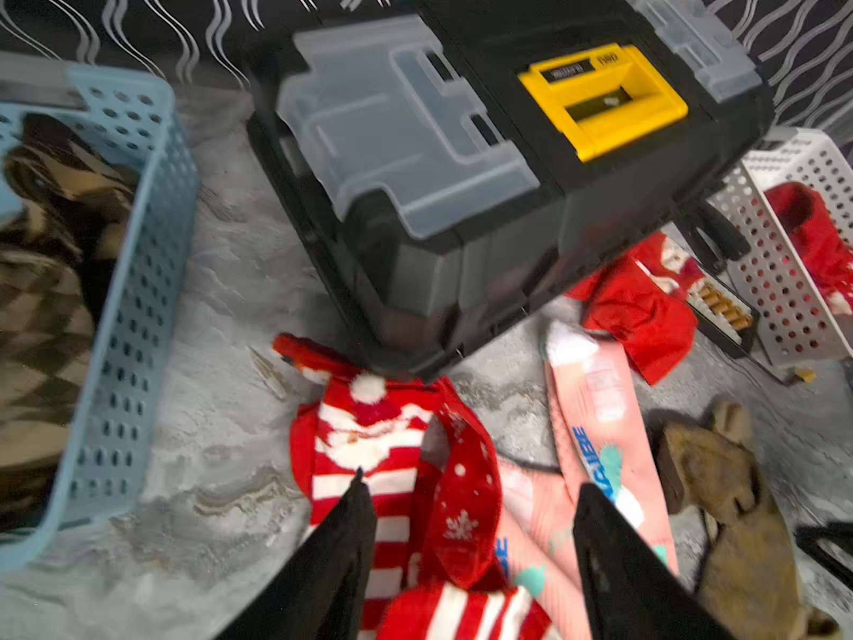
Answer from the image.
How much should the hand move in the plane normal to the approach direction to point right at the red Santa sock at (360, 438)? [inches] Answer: 3.1 inches left and 3.8 inches down.
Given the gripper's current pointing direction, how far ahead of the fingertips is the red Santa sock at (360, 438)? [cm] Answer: 11.6 centimeters.
